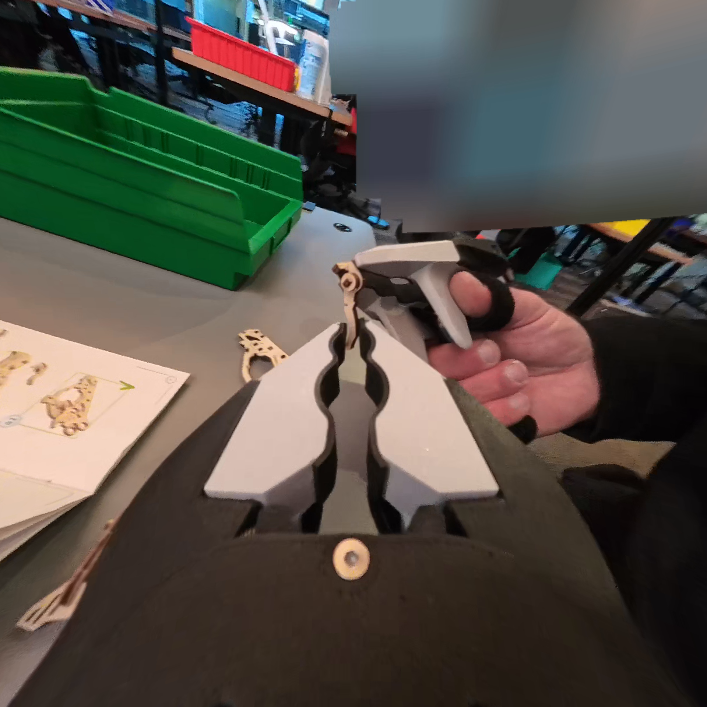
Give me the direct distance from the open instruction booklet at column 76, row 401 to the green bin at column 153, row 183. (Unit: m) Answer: 0.179
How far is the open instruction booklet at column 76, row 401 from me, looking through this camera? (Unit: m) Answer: 0.179
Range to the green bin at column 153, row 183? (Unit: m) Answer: 0.242
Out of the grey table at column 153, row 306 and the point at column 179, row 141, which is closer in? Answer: grey table at column 153, row 306
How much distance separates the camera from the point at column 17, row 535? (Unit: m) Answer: 0.115
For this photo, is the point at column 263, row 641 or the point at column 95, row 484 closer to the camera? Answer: point at column 263, row 641
